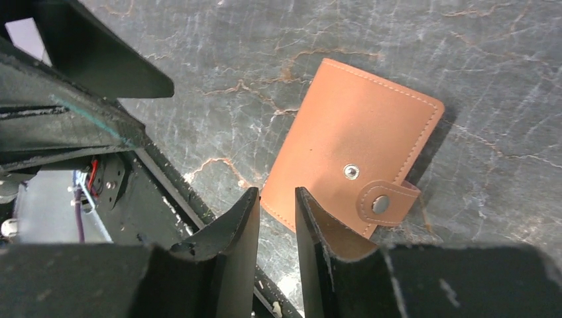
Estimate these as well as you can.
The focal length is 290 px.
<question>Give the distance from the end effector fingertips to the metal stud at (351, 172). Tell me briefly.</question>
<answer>Straight-line range from the fingertips to the metal stud at (351, 172): 1.7 inches.</answer>
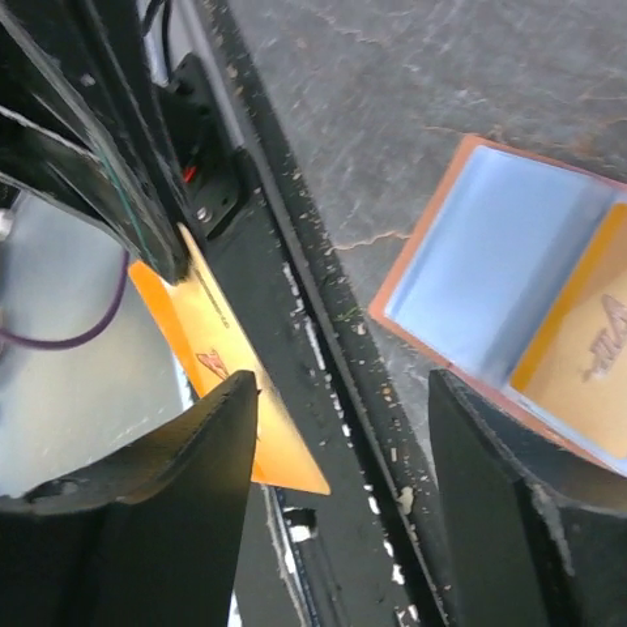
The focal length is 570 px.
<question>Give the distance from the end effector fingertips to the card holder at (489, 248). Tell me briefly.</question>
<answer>Straight-line range from the fingertips to the card holder at (489, 248): 5.1 inches.</answer>
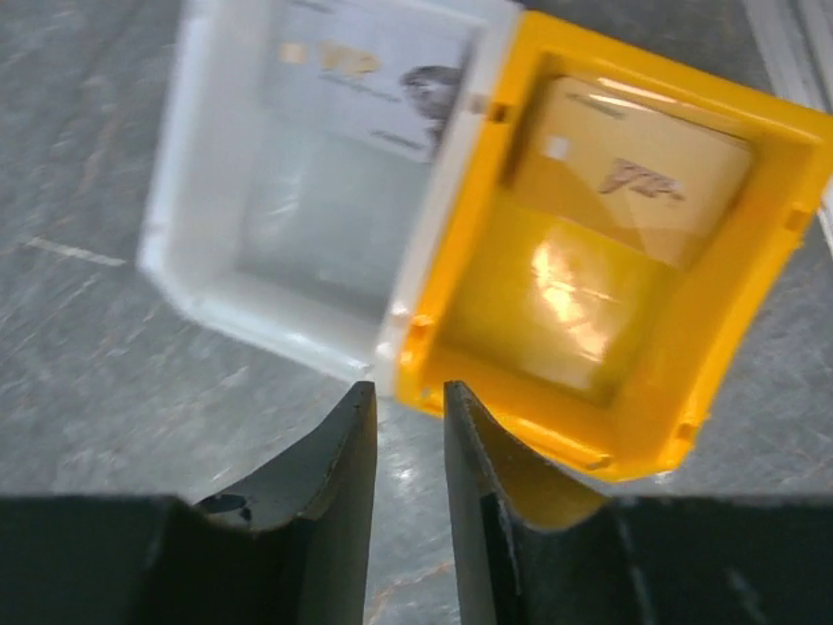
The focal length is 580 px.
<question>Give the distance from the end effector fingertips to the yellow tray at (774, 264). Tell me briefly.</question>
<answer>Straight-line range from the fingertips to the yellow tray at (774, 264): 5.8 inches.</answer>
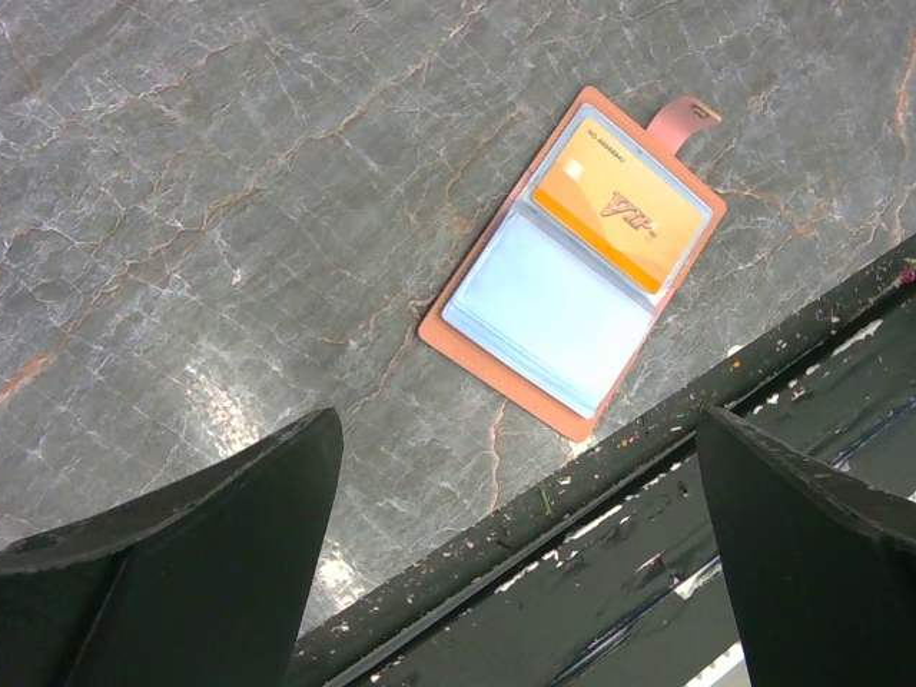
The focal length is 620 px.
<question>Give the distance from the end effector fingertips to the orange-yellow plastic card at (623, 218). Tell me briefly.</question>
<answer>Straight-line range from the fingertips to the orange-yellow plastic card at (623, 218): 8.0 inches.</answer>
